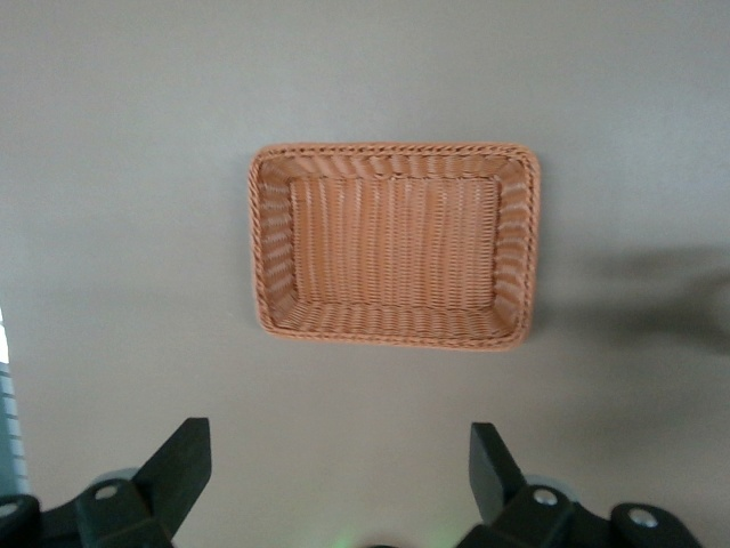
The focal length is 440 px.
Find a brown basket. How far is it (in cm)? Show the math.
Position in the image: (389, 242)
Edge pixels: (253, 246), (536, 246)
Span in the image = 536 - 253 = 283 px
True span ≈ 34.3 cm
Distance from the camera = focal length * true span / span in the image = 440 * 34.3 / 283 = 53.3 cm
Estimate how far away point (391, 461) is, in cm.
66.2
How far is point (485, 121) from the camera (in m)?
0.548
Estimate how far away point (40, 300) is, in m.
0.693
